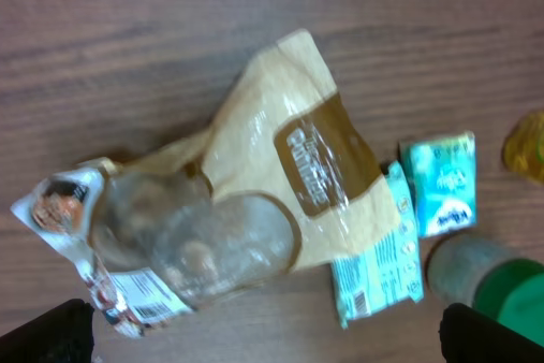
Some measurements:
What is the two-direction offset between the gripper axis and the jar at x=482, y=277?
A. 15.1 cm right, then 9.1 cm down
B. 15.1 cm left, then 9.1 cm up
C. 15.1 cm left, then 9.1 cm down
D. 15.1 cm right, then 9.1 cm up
A
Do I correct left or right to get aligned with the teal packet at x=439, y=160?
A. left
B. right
B
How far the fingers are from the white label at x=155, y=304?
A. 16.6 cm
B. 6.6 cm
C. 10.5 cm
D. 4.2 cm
A
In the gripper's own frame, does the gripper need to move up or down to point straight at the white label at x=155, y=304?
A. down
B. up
A
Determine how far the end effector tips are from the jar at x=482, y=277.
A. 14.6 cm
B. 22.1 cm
B
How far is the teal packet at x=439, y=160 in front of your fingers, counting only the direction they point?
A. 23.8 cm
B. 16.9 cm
B
